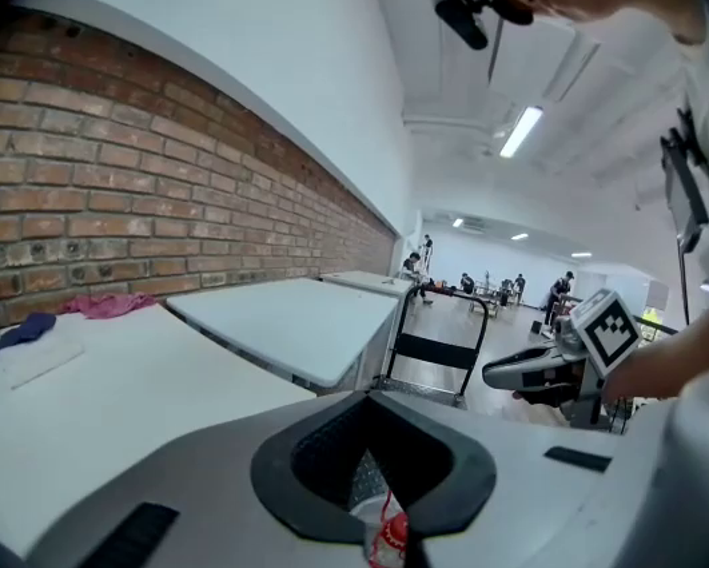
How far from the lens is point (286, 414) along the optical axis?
7.7 cm

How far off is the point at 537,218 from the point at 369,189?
353.2cm

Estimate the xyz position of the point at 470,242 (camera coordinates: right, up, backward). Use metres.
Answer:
(2.868, 1.057, -4.517)

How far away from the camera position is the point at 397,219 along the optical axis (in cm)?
290.6

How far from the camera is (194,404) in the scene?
0.19 meters

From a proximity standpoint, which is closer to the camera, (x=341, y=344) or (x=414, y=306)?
(x=341, y=344)

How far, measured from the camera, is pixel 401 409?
0.270ft

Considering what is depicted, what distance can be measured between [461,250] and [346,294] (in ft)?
15.18

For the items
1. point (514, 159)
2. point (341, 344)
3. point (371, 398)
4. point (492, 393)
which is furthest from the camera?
point (514, 159)

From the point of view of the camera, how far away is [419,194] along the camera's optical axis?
3648 mm

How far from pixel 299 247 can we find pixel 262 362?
2.846 ft

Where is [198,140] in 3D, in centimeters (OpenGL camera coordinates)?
(-49.8, 46.1, -47.5)

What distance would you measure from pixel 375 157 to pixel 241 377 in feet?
6.04

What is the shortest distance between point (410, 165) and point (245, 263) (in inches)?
132.87

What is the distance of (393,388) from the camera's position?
1129 mm

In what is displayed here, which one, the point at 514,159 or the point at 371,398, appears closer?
the point at 371,398

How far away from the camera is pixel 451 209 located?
3461mm

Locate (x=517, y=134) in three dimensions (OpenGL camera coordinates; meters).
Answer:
(1.964, 1.876, -1.716)

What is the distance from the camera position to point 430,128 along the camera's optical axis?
2.25 meters

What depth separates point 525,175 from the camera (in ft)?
9.31

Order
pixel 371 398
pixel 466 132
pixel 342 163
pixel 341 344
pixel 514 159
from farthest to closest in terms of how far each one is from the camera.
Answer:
pixel 514 159 → pixel 466 132 → pixel 342 163 → pixel 341 344 → pixel 371 398

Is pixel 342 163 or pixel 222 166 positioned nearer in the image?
pixel 222 166

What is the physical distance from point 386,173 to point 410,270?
2498 mm
